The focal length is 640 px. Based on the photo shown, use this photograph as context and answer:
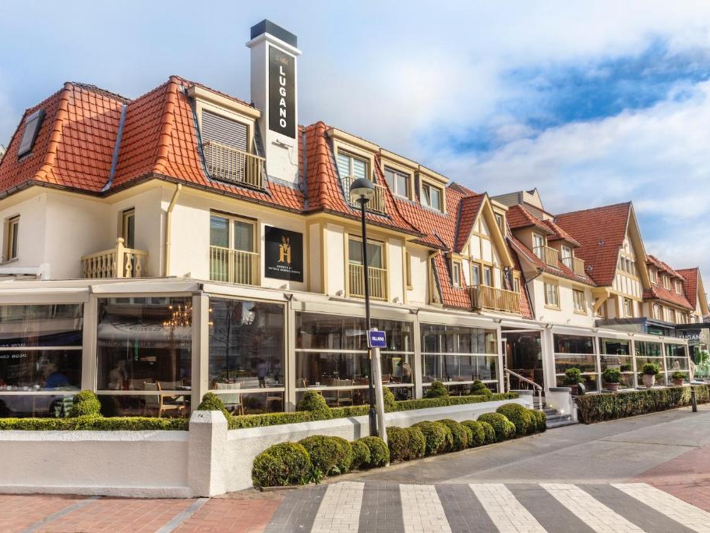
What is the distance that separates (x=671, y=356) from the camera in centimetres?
3587

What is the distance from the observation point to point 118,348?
11573 mm

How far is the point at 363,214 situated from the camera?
14.1 metres

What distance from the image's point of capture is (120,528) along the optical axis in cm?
837

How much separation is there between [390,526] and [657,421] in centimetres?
1825

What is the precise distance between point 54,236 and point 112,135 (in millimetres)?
3294

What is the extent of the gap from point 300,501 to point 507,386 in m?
14.3

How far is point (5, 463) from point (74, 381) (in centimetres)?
170

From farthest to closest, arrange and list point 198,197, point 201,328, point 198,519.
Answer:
1. point 198,197
2. point 201,328
3. point 198,519

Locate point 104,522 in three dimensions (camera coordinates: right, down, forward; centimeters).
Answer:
(-341, 348, 867)

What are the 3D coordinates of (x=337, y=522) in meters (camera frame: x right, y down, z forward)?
(-0.24, 3.48, 8.66)

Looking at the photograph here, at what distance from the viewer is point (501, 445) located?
1626 centimetres

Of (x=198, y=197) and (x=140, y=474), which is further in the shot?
(x=198, y=197)

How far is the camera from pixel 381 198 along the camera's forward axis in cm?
1950

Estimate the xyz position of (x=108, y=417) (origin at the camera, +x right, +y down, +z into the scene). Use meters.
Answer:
(-4.23, 2.60, 10.92)

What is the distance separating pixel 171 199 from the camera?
1405cm

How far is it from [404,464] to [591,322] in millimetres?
25259

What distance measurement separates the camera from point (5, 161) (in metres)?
17.5

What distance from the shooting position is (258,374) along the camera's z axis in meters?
12.6

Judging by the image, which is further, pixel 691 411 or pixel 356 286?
pixel 691 411

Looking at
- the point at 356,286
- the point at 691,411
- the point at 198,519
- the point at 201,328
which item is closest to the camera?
the point at 198,519

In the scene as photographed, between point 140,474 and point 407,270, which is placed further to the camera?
point 407,270

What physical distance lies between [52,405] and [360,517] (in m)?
6.10
